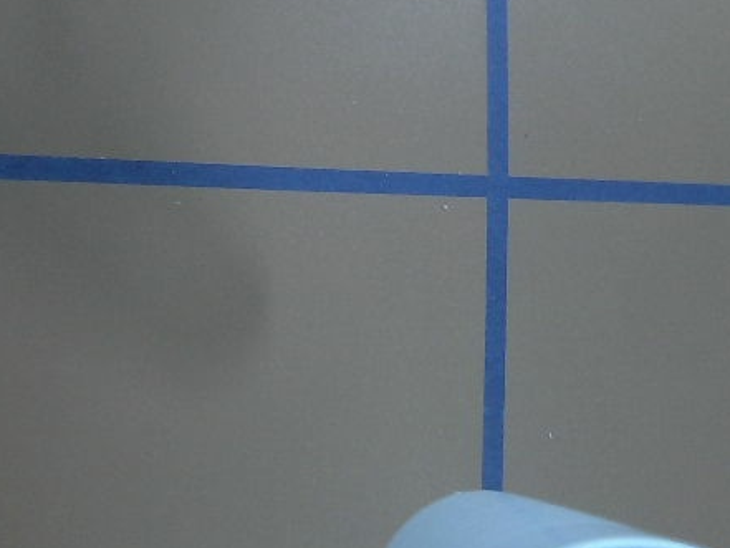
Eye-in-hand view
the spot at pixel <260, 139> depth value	326 mm
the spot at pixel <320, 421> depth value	333 mm
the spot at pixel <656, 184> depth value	368 mm
